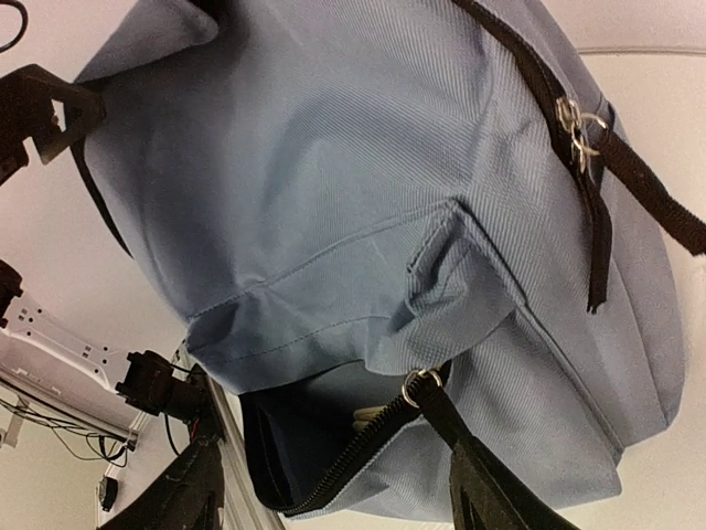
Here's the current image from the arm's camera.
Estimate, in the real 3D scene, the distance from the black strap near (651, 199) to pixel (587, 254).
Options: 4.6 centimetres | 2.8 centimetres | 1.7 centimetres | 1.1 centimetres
2.8 centimetres
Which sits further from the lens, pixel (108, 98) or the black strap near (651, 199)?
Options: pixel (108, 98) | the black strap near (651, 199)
pixel (108, 98)
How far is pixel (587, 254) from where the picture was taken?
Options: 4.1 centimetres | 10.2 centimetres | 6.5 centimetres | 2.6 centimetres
10.2 centimetres
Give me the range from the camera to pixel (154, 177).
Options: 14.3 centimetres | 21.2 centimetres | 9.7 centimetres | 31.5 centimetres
21.2 centimetres
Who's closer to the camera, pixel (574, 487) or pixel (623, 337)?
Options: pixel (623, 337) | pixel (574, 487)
pixel (623, 337)
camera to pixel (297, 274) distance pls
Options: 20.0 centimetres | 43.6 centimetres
20.0 centimetres
